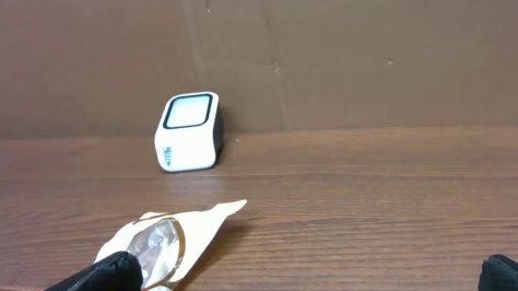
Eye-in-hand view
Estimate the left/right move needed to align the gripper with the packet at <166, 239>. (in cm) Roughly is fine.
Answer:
14 left
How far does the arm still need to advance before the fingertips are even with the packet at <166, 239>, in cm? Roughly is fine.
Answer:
19
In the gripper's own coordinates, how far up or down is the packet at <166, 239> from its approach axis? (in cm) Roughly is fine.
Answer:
15 down
